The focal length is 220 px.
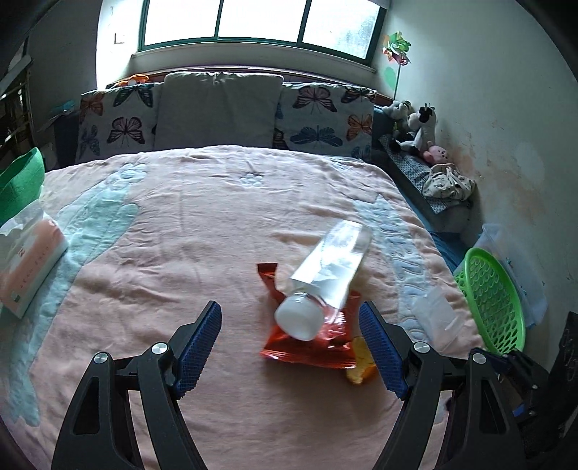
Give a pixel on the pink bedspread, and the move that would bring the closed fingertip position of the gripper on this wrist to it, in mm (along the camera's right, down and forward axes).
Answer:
(181, 235), offset (-141, -48, 139)

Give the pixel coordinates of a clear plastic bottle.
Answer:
[325,278]

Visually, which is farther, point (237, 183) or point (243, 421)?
point (237, 183)

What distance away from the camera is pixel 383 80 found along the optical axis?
4.241 feet

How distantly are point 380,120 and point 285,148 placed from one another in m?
0.653

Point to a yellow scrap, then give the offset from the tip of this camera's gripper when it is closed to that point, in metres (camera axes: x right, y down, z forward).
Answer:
[361, 365], offset (0.068, 0.076, 0.046)

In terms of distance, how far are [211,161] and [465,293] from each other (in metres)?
0.532

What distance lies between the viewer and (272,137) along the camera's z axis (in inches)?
38.83

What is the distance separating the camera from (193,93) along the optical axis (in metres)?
0.780

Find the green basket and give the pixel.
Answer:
[491,300]

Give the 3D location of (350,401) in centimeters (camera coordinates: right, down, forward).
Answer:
(6.0, 15.0, 17.2)

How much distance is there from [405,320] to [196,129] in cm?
104.6

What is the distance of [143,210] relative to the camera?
28.7 cm

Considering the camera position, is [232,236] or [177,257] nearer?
[177,257]

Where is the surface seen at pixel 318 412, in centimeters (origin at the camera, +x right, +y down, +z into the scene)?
(2.7, 15.3, 16.1)

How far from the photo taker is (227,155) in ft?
1.387

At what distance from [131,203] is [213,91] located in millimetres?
810

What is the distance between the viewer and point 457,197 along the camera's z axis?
802mm

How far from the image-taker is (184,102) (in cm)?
78.9

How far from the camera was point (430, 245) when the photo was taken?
13.75 inches

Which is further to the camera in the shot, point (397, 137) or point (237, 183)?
point (397, 137)

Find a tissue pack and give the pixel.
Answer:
(29, 264)

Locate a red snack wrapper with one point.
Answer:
(307, 344)
